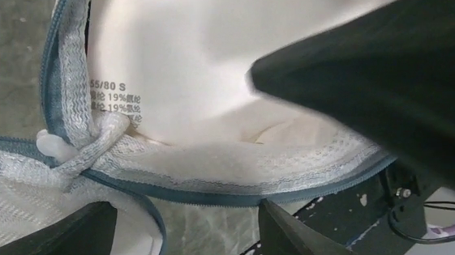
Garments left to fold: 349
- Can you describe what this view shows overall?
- A pale garment that looks like a bra, with blue-grey edging, lies on a grey surface. Dark gripper parts reach into the view from the right and along the bottom. Some dark equipment and a cable can be seen in the lower right corner.
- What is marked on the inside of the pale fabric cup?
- Small dark printed text and numbers
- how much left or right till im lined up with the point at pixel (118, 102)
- 0.9 inches left
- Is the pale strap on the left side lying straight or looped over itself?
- The strap is looped over itself.
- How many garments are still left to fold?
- There are 349 garments left to fold.
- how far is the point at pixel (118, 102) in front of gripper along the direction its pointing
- 0.6 inches
